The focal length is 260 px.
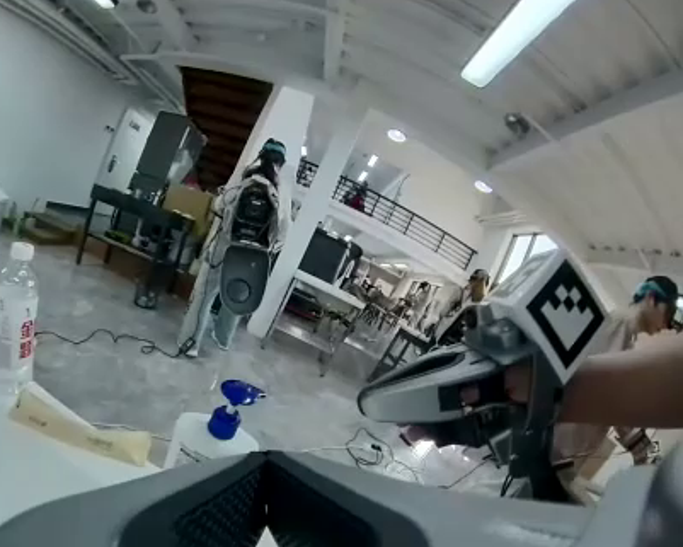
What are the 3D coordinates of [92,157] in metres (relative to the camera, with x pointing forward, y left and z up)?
(2.920, 3.839, 2.200)

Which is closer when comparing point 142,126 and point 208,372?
point 208,372

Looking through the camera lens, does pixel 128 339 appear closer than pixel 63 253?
Yes

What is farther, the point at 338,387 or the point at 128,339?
the point at 338,387

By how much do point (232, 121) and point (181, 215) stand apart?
6.547ft

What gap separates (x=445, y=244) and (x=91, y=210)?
894.6 centimetres

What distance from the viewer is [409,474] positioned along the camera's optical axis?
1.45 meters

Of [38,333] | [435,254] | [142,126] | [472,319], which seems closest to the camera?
[472,319]

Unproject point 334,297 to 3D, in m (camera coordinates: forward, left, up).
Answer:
(2.510, 0.061, -0.227)

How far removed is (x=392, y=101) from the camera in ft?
8.62

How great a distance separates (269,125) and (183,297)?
2207 mm

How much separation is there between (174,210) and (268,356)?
184.9 centimetres

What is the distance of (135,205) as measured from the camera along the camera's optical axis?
6.394 feet

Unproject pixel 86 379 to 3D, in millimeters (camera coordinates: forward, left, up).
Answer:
(748, 1180, -457)

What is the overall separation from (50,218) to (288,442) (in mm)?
3970

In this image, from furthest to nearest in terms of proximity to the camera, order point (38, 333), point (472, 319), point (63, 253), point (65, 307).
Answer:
point (63, 253) > point (65, 307) > point (38, 333) > point (472, 319)

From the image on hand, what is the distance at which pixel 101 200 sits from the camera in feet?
6.01

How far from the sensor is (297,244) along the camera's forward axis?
2554 mm

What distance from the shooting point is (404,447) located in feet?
5.83

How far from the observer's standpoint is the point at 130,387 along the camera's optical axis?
0.90 metres

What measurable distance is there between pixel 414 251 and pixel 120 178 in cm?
801.0

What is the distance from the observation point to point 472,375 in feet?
0.55

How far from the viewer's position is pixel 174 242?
2423 millimetres
